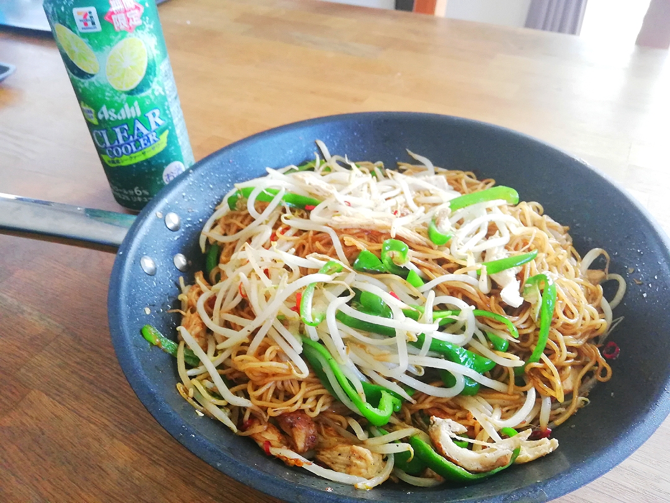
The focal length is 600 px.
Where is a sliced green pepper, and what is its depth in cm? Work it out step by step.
Position in the image: (450, 466)
Endpoints: (415, 454), (505, 467)
Size in the image = √((505 - 415)² + (467 - 454)²) = 91 px
Real size ≈ 4.3 cm
Depth = focal length × real size / size in the image = 600 × 4.3 / 91 = 28.4 cm
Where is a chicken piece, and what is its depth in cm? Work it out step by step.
Position in the image: (469, 456)
Endpoints: (428, 433), (511, 456)
Size in the image = √((511 - 428)² + (456 - 433)²) = 86 px
Real size ≈ 4.0 cm
Depth = focal length × real size / size in the image = 600 × 4.0 / 86 = 27.9 cm
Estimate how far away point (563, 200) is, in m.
0.385
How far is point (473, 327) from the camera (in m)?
0.321
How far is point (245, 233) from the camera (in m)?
0.377
